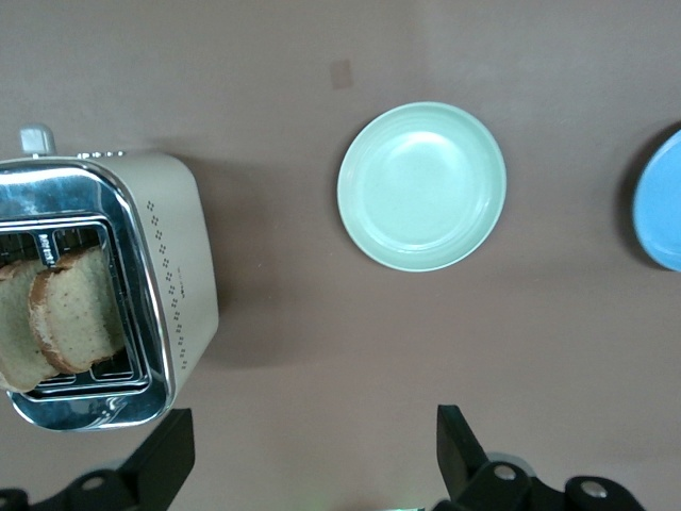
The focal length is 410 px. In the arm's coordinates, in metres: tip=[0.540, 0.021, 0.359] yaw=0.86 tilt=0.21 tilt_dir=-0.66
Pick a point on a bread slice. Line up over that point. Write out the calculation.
Bread slice: pixel (77, 327)
Where the gripper would land: (332, 222)
Gap right in the picture ~ -0.209 m
Gap up in the picture ~ -0.042 m
Picture right, in the arm's axes = (cos(yaw), sin(yaw)) = (cos(0.86), sin(0.86)) = (0.652, 0.758)
Picture up, in the arm's axes = (-sin(yaw), cos(yaw)) = (-0.758, 0.652)
Move = gap right * picture right + gap up * picture up = -0.209 * (0.652, 0.758) + (-0.042) * (-0.758, 0.652) = (-0.104, -0.186) m
New position = tip + move = (0.540, 0.021) + (-0.104, -0.186) = (0.436, -0.165) m
Distance to move = sqrt((-0.104)**2 + (-0.186)**2) = 0.213 m
Already lined up (within 0.02 m)? 0.213 >= 0.02, so no
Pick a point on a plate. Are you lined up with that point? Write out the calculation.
Plate: pixel (421, 178)
Where the gripper would land: (332, 222)
Gap right in the picture ~ 0.110 m
Gap up in the picture ~ 0.053 m
Picture right, in the arm's axes = (cos(yaw), sin(yaw)) = (cos(0.86), sin(0.86)) = (0.652, 0.758)
Picture up, in the arm's axes = (-sin(yaw), cos(yaw)) = (-0.758, 0.652)
Move = gap right * picture right + gap up * picture up = 0.110 * (0.652, 0.758) + 0.053 * (-0.758, 0.652) = (0.032, 0.118) m
New position = tip + move = (0.540, 0.021) + (0.032, 0.118) = (0.572, 0.139) m
Distance to move = sqrt(0.032**2 + 0.118**2) = 0.122 m
Lined up (within 0.02 m)? 0.122 >= 0.02, so no
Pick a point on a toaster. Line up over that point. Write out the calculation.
Toaster: pixel (131, 204)
Where the gripper would land: (332, 222)
Gap right in the picture ~ -0.158 m
Gap up in the picture ~ 0.055 m
Picture right, in the arm's axes = (cos(yaw), sin(yaw)) = (cos(0.86), sin(0.86)) = (0.652, 0.758)
Picture up, in the arm's axes = (-sin(yaw), cos(yaw)) = (-0.758, 0.652)
Move = gap right * picture right + gap up * picture up = -0.158 * (0.652, 0.758) + 0.055 * (-0.758, 0.652) = (-0.145, -0.084) m
New position = tip + move = (0.540, 0.021) + (-0.145, -0.084) = (0.395, -0.063) m
Distance to move = sqrt((-0.145)**2 + (-0.084)**2) = 0.168 m
Already lined up (within 0.02 m)? 0.168 >= 0.02, so no
